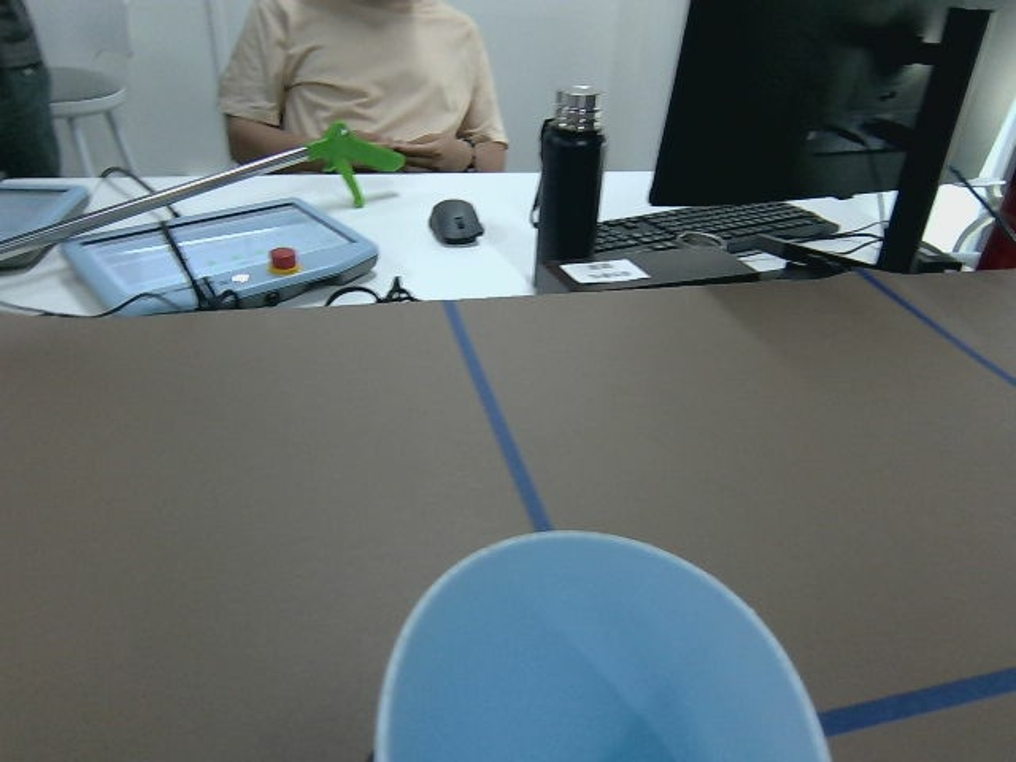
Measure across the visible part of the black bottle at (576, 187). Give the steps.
Physical size ≈ 6.5 cm
Edge pixels: (539, 185), (600, 189)
Size in the image = √((600 - 539)² + (189 - 185)²) = 61 px
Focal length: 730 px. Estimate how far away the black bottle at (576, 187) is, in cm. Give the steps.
Depth = focal length · physical size / size in the image = 730 · 6.5 / 61 = 77.8 cm
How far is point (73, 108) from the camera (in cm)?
171.2
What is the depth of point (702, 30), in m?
0.642
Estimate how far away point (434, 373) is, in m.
0.503
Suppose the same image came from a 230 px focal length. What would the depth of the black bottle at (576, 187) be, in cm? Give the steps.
Depth = focal length · physical size / size in the image = 230 · 6.5 / 61 = 24.5 cm
